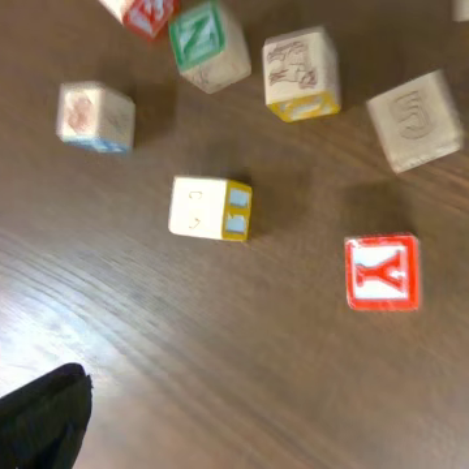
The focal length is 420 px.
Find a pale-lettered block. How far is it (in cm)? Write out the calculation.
Pixel: (413, 112)
Edges: (378, 136), (454, 108)
Size in pixels = √((454 - 378)² + (136 - 108)²) = 81 px
True size ≈ 3.3 cm
Depth = focal length × true size / size in pixels = 420 × 3.3 / 81 = 17.1 cm
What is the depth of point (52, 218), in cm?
29.2
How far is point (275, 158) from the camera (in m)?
0.236
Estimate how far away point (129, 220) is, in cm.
26.9
